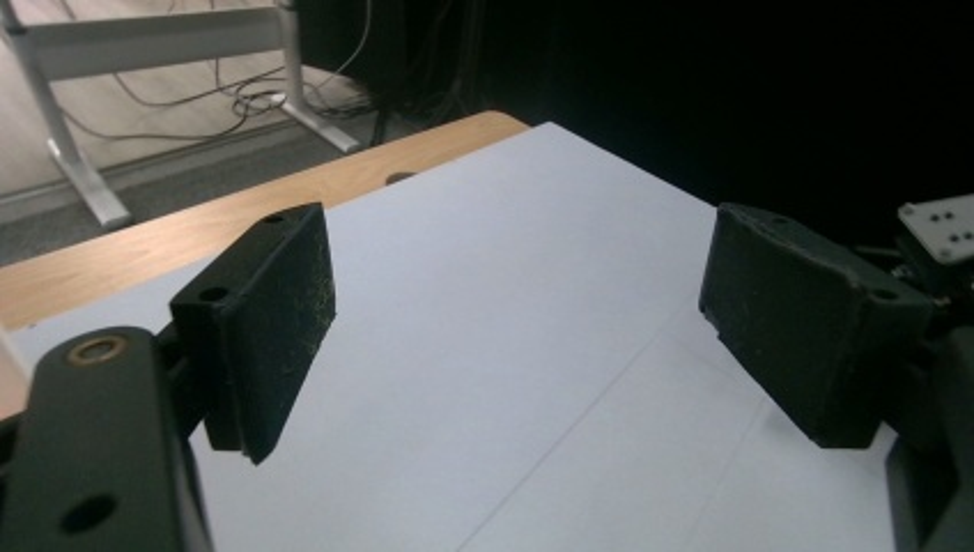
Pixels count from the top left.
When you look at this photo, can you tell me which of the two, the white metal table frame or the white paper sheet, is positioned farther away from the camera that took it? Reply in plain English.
Of the white metal table frame and the white paper sheet, the one farther from the camera is the white metal table frame.
